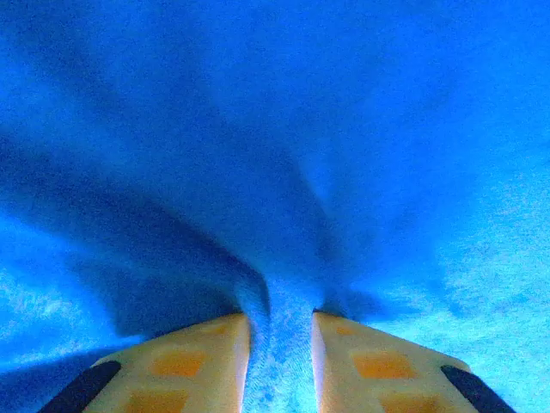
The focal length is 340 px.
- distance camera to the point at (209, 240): 7.5 centimetres.
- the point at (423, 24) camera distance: 6.0 centimetres.
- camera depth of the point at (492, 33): 6.4 centimetres.
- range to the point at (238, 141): 6.4 centimetres.
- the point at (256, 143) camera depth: 6.5 centimetres.
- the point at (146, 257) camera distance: 7.3 centimetres.
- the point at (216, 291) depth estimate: 8.0 centimetres.
